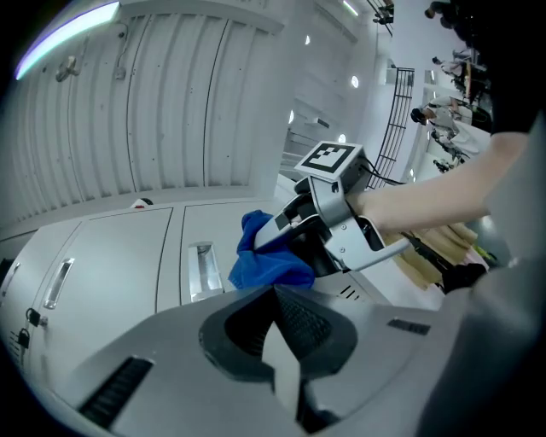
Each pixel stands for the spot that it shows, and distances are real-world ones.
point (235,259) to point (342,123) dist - 671.4cm
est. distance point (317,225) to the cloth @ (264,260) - 8.1cm
